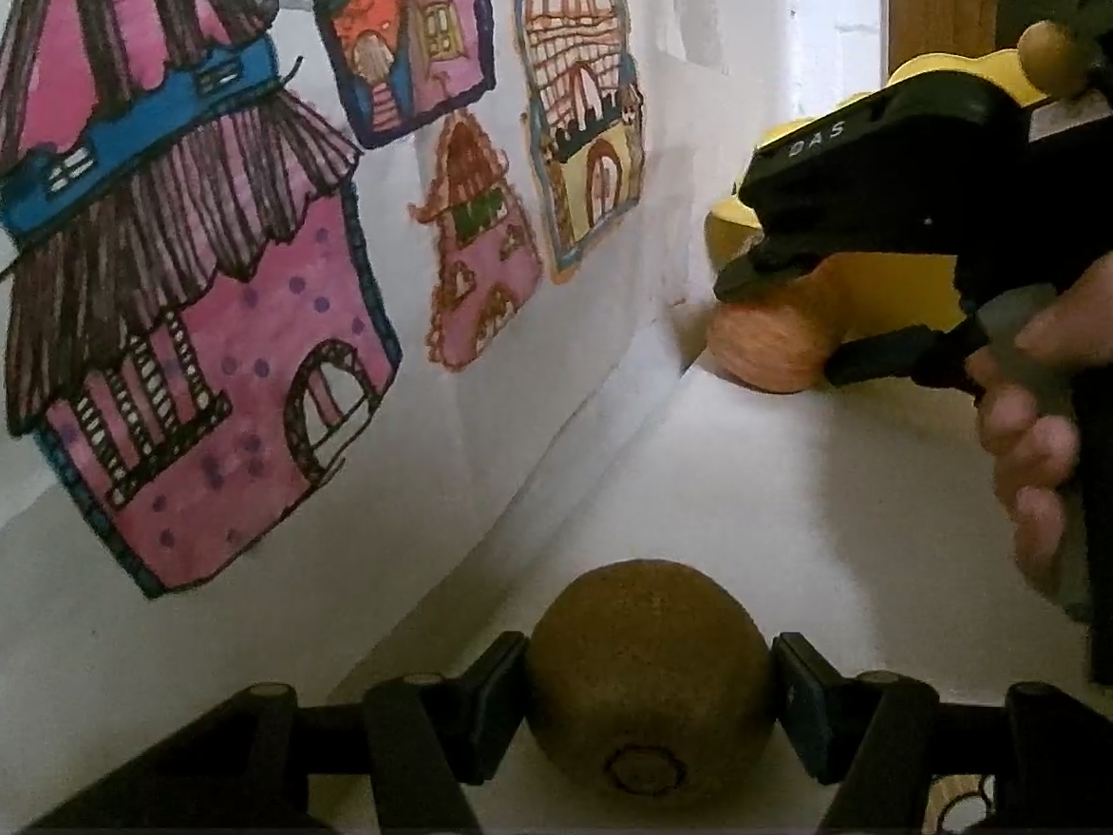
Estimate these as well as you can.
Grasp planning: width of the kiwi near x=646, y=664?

46 millimetres

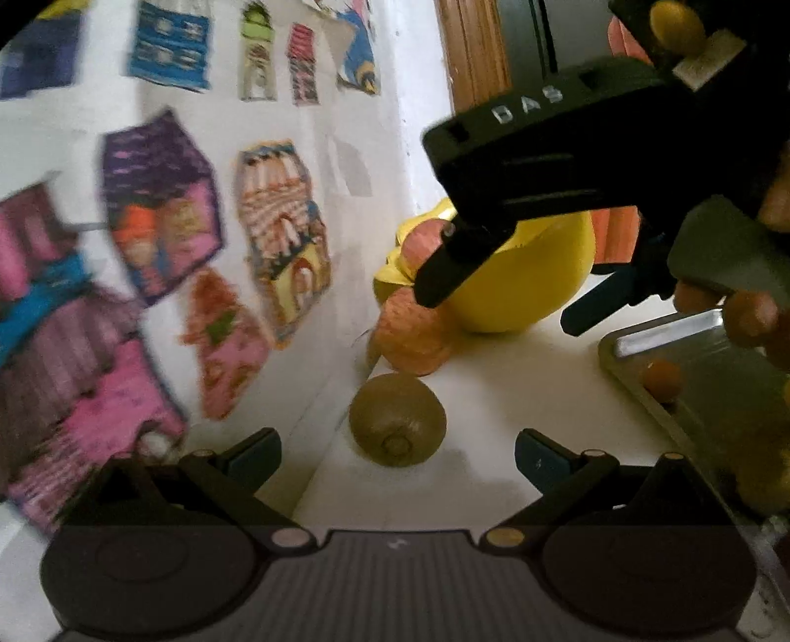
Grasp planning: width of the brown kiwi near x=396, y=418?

52 millimetres

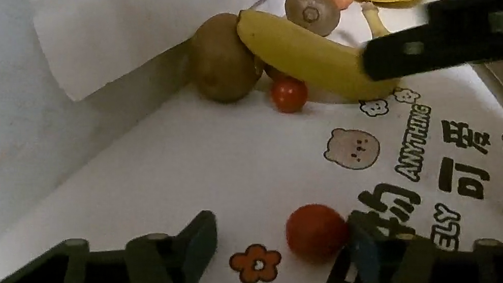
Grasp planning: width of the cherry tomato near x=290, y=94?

25 millimetres

